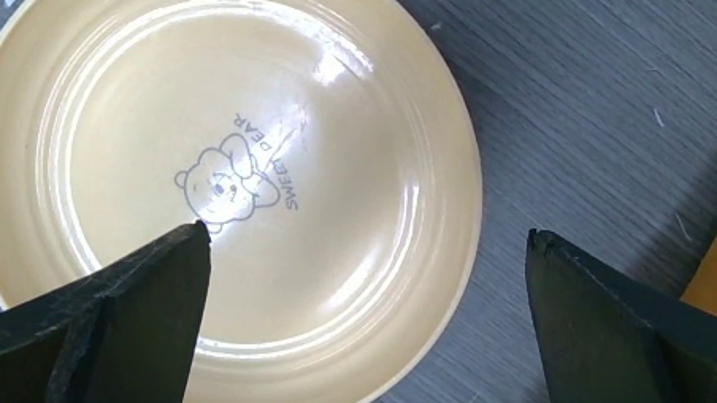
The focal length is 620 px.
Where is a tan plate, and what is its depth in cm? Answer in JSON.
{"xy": [218, 73], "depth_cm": 24.7}
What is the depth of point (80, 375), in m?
0.085
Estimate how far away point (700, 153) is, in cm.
24.9
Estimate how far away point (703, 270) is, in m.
0.243
